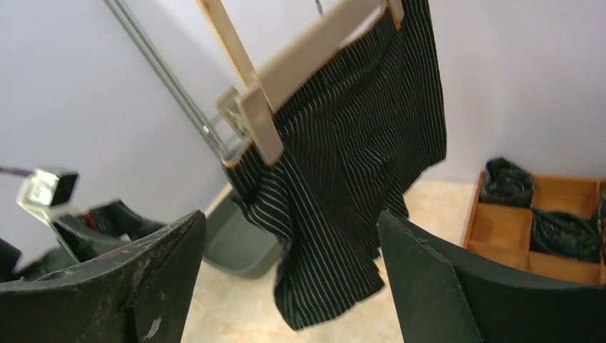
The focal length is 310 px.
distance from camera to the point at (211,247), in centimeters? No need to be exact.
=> roughly 81 centimetres
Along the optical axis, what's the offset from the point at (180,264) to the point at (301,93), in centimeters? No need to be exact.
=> roughly 12 centimetres
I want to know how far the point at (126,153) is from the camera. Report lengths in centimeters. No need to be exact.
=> roughly 80 centimetres
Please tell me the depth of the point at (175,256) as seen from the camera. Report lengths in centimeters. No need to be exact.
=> roughly 11 centimetres
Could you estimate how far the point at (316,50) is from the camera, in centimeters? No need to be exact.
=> roughly 23 centimetres
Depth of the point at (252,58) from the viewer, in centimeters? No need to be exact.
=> roughly 72 centimetres
